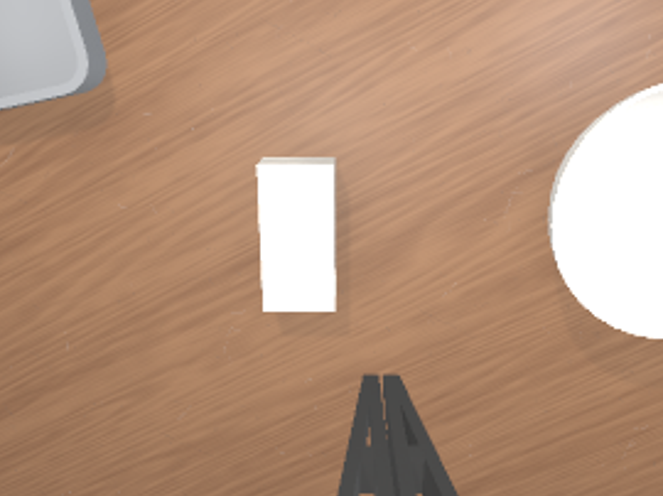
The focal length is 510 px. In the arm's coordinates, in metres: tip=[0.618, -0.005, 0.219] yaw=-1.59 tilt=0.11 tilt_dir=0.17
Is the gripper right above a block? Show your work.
Block: at (298, 234)
Spot straight below the gripper: (359, 170)
Error right in the picture ≈ -0.042 m
Error up in the picture ≈ -0.040 m
Picture right, in the arm's axes = (cos(yaw), sin(yaw)) = (cos(-1.59), sin(-1.59)) = (-0.019, -1.000)
Picture up, in the arm's axes = (-sin(yaw), cos(yaw)) = (1.000, -0.019)
Move = error right · picture right + error up · picture up = -0.042 · (-0.019, -1.000) + (-0.040) · (1.000, -0.019) = (-0.039, 0.043) m
New position = tip + move = (0.618, -0.005) + (-0.039, 0.043) = (0.579, 0.038) m
Distance to move = √((-0.039)² + 0.043²) = 0.058 m
Lined up (within 0.02 m)? 0.058 ≥ 0.02, so no
